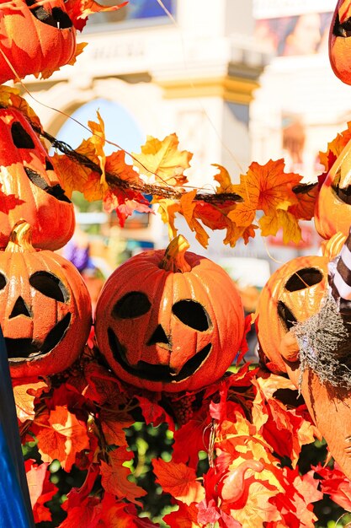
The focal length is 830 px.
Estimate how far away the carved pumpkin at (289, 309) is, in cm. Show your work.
Edges: (325, 258), (272, 366)
Real span ~ 35.9 cm
Span in the image = sqrt((325 - 272)**2 + (366 - 258)**2) = 120 px
Depth = focal length * real span / span in the image = 830 * 35.9 / 120 = 248.3 cm
